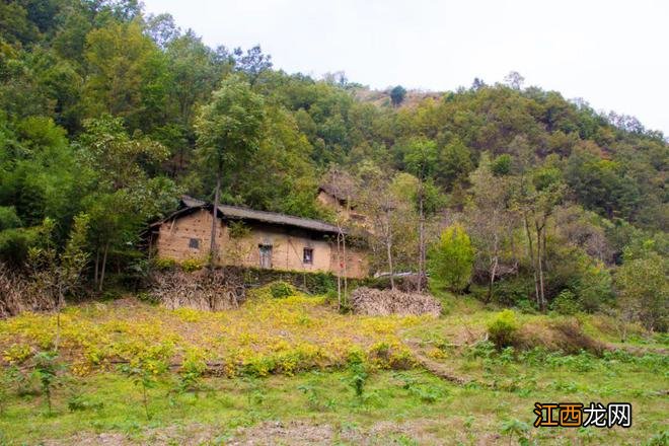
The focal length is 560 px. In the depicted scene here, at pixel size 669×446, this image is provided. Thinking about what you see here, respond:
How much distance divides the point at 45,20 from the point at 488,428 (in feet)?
170

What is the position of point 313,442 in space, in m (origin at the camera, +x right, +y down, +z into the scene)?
(-0.30, 3.20, 8.22)

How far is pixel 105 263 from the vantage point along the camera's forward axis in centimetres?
2166

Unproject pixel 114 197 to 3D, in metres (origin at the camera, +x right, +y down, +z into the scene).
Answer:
(-7.96, -0.93, 20.31)

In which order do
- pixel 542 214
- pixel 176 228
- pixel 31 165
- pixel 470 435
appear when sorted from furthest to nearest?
pixel 542 214, pixel 176 228, pixel 31 165, pixel 470 435

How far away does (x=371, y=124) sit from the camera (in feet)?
237

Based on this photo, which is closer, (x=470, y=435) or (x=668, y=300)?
(x=470, y=435)

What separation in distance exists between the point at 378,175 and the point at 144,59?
1770 cm

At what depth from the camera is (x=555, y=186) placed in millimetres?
29047

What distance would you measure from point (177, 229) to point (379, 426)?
18.1 meters

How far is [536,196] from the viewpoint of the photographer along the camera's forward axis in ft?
96.2

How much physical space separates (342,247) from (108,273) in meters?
11.5

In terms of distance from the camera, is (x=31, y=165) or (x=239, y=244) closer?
(x=31, y=165)

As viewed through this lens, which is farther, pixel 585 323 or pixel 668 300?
pixel 668 300

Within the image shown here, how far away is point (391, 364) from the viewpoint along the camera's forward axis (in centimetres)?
1431

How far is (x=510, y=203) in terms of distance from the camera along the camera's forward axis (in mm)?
31500

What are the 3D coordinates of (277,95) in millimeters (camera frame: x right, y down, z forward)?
(-5135, -11406, 50469)

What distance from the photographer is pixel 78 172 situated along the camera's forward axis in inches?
812

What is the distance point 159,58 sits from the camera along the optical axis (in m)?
38.0

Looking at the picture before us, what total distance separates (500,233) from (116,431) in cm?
2818

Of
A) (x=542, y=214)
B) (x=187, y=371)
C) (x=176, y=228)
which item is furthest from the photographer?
(x=542, y=214)

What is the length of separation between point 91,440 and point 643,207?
213 feet

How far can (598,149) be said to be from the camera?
71.2 meters
